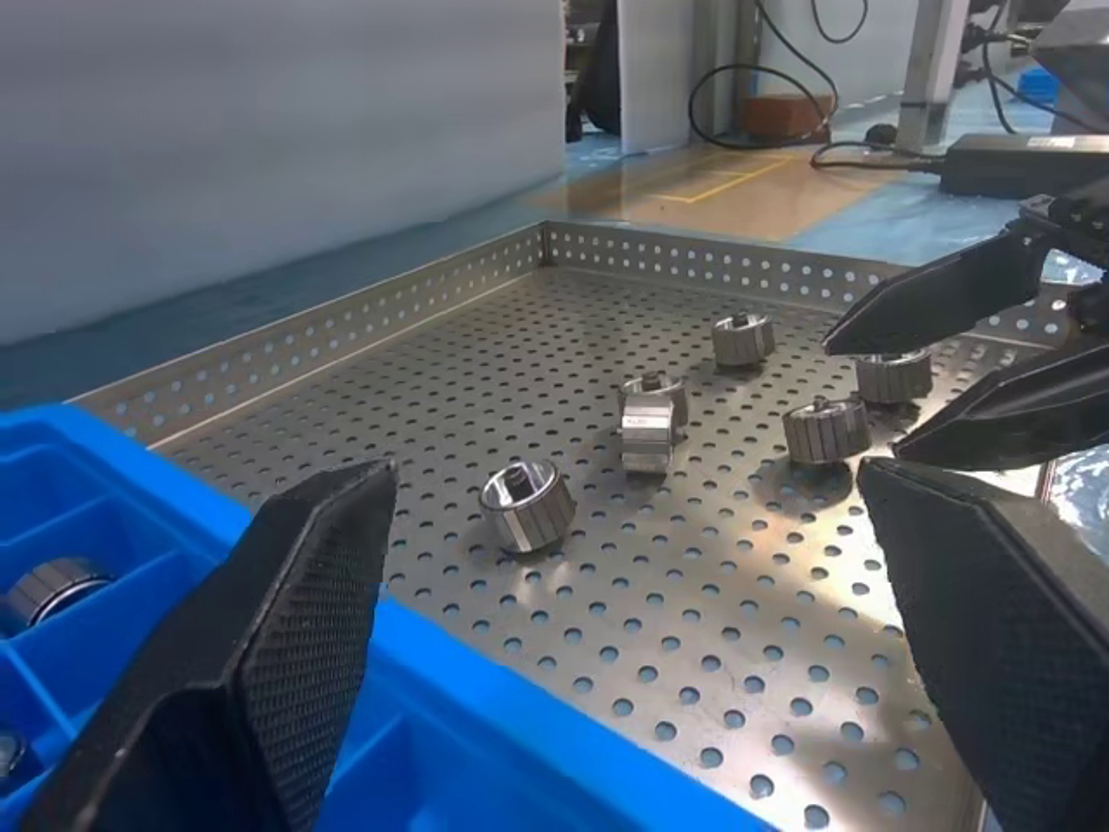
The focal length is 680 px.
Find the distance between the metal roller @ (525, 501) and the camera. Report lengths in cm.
Roughly 26 cm

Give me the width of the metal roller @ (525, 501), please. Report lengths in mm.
Roughly 32 mm

